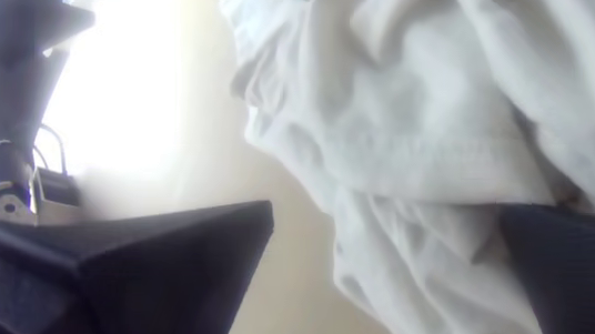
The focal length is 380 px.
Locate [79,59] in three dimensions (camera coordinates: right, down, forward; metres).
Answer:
(-0.357, -0.150, 0.519)

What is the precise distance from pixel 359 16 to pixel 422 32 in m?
0.025

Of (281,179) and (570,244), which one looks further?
(281,179)

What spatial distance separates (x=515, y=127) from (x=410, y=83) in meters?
0.035

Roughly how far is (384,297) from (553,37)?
104mm

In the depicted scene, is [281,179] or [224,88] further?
[224,88]

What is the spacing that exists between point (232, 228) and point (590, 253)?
0.081 metres

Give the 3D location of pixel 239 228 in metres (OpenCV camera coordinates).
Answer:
(-0.016, 0.016, 0.099)

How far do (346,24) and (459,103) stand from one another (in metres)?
0.053

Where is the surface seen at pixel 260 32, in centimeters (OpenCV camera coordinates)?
(-2.9, -9.4, 26.2)

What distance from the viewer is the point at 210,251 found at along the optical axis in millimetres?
86

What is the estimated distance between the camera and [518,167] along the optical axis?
8.6 cm

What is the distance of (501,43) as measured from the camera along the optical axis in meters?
0.084

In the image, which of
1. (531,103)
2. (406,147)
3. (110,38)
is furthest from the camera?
(110,38)

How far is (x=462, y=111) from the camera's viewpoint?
0.093 metres

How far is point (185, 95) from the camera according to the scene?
32.2cm

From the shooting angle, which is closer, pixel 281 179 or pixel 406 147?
pixel 406 147

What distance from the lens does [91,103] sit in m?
0.444

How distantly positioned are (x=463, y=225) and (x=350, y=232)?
47 millimetres

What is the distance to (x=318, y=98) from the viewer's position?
12.5 cm

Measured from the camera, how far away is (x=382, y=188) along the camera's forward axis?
0.112 metres

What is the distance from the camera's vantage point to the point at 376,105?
114 mm

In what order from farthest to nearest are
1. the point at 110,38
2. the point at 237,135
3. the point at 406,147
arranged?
the point at 110,38, the point at 237,135, the point at 406,147
